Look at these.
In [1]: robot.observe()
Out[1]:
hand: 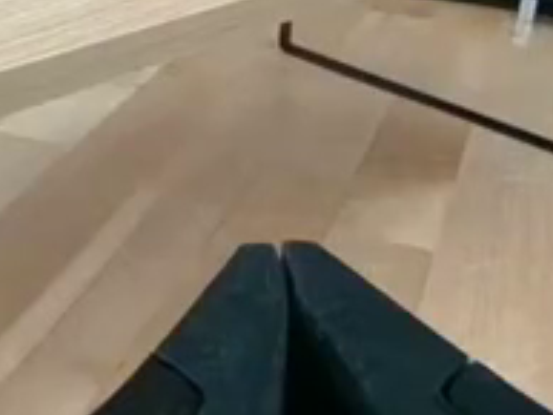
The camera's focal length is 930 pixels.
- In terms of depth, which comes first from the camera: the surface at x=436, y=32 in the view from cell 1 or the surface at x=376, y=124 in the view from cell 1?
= surface at x=376, y=124 in the view from cell 1
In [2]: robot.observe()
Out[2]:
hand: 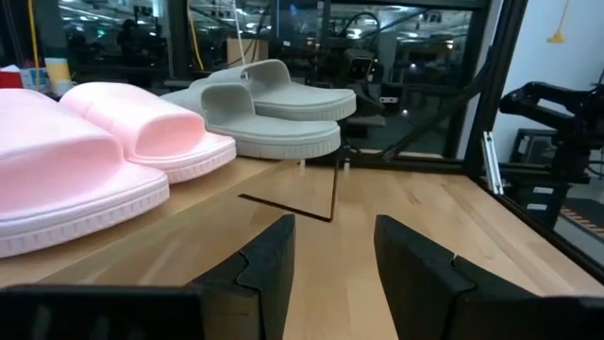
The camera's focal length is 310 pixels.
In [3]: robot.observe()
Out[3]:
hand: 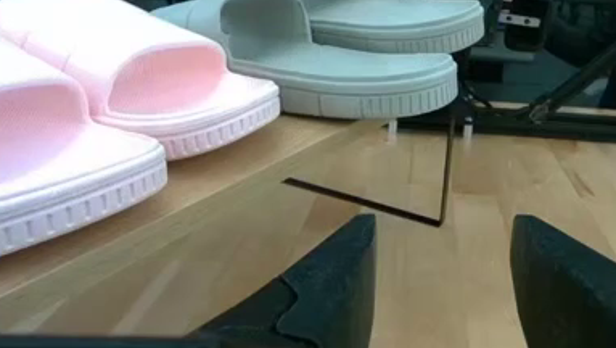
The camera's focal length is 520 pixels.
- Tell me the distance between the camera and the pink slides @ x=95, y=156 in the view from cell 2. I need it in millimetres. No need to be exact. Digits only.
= 178
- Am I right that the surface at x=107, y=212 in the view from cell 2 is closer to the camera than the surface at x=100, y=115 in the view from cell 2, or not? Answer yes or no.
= yes
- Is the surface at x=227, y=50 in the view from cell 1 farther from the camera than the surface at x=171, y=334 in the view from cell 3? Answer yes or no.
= yes
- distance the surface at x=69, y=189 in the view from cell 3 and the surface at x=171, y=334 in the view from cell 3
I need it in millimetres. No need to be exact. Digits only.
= 222
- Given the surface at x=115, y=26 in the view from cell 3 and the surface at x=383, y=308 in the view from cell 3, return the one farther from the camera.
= surface at x=383, y=308 in the view from cell 3
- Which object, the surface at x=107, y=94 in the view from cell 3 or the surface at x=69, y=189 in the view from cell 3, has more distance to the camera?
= surface at x=107, y=94 in the view from cell 3
